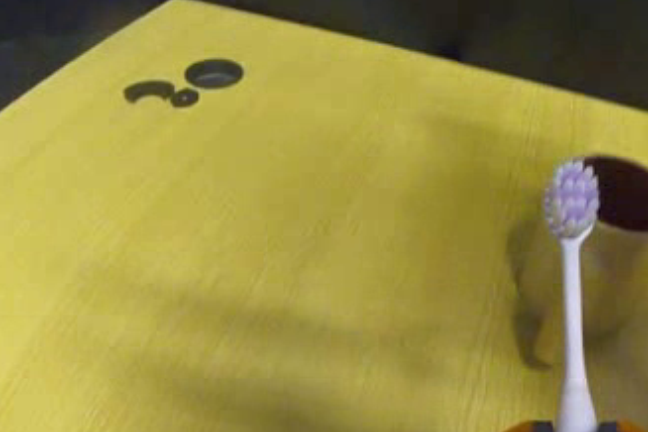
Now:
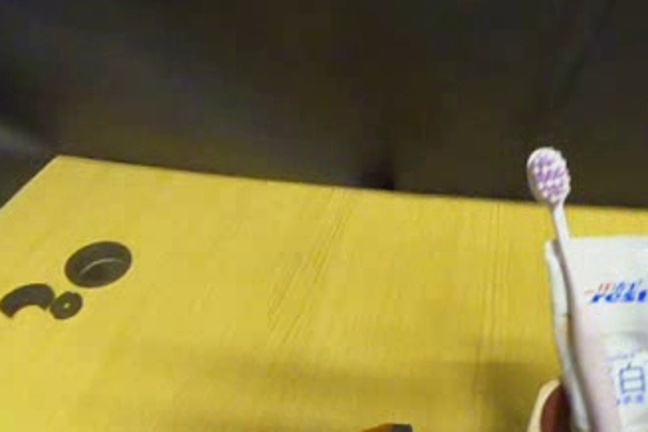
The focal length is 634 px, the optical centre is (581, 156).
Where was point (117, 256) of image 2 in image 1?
[229, 71]
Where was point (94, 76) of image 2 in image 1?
out of view
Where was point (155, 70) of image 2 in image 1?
out of view
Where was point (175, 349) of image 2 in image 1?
[272, 139]
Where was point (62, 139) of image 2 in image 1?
out of view
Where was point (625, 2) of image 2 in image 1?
out of view
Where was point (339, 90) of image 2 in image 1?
out of view
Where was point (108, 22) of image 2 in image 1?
out of view
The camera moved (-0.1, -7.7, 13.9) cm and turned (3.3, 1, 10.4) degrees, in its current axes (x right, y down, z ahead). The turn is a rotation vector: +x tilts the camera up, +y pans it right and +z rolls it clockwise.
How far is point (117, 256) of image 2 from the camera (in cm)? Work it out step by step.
In image 1: (229, 71)
Lens distortion: too large to triangulate
Depth ≈ 36.3 cm
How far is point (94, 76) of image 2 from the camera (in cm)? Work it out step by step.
In image 1: out of view, so can't triangulate
Depth ≈ 35.4 cm
